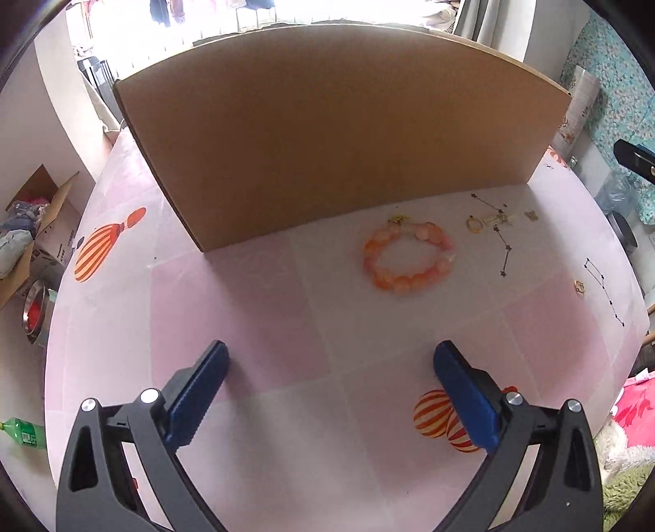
<question>Need depth of the surface at <170, 199> from the camera. In centimeters, please.</question>
<answer>10.5 cm.</answer>
<question>I'd like to know the distance between the surface at <182, 88> and the surface at <143, 254>. In centimeters, please.</question>
<answer>13.3 cm.</answer>
<question>Between the surface at <182, 88> and the surface at <417, 127>, which is further from where the shot was taken?</question>
<answer>The surface at <417, 127>.</answer>
<question>The surface at <361, 208> is less than 11 cm from camera, true?</question>
<answer>No.</answer>
<question>Estimate the distance between the camera and the surface at <421, 348>. In centimeters, please.</question>
<answer>11.6 cm.</answer>
